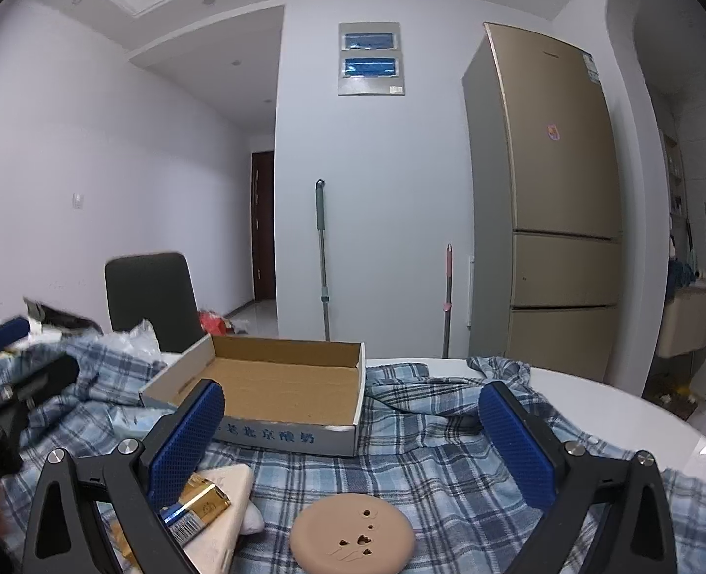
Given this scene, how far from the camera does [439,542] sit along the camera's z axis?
0.471ft

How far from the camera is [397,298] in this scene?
1.41 metres

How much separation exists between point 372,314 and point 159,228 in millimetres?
1925

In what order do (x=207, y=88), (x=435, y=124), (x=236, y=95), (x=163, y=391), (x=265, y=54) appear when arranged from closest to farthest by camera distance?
(x=163, y=391)
(x=435, y=124)
(x=265, y=54)
(x=207, y=88)
(x=236, y=95)

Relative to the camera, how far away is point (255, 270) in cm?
413.5

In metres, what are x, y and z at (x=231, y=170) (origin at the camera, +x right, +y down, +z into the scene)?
(-1.498, -1.456, 3.338)

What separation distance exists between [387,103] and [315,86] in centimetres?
37.4

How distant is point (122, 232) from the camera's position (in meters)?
1.66

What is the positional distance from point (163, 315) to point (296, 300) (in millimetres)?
645

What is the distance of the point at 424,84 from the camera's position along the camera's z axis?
1.23 meters

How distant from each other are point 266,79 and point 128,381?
290.9cm

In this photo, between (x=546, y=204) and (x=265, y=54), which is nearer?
(x=546, y=204)

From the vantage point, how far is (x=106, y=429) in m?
0.23

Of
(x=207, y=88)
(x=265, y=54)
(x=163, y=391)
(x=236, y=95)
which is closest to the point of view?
(x=163, y=391)

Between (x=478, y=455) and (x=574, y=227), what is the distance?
0.92 metres

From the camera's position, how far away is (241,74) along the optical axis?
2081mm

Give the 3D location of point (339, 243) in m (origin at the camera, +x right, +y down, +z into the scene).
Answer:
(-0.063, -0.199, 1.387)

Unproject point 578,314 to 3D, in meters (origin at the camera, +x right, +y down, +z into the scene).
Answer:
(0.802, 0.091, 0.854)

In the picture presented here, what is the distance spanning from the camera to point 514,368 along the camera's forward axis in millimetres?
377

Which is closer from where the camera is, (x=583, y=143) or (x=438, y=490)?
(x=438, y=490)

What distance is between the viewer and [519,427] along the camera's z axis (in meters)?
0.07

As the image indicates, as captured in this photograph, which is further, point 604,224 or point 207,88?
point 207,88

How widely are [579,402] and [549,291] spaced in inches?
26.90
